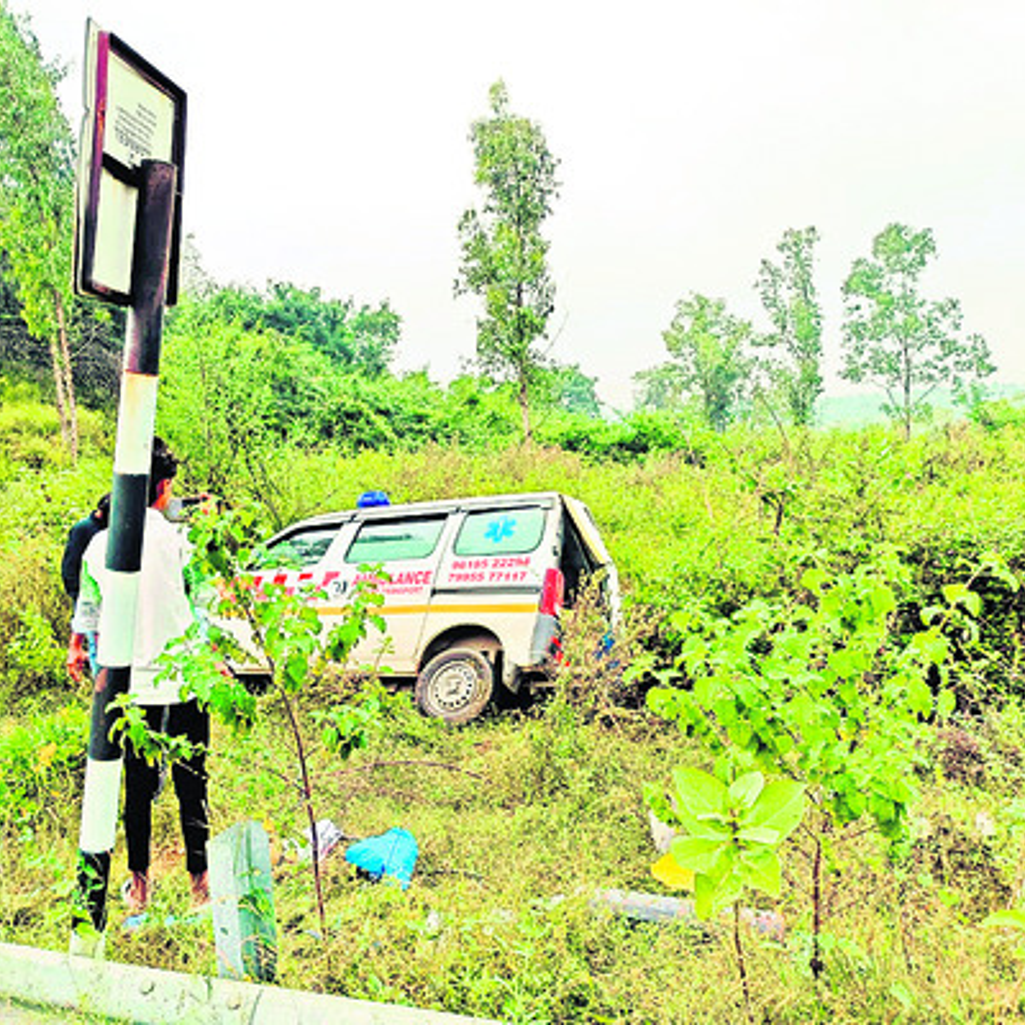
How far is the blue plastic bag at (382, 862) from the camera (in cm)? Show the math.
Edges: (344, 857), (418, 857)
Real span: about 31.8 cm
Span in the image = 418 - 344 = 74 px
Focal length: about 850 px
Depth = focal length * real span / span in the image = 850 * 31.8 / 74 = 365.3 cm
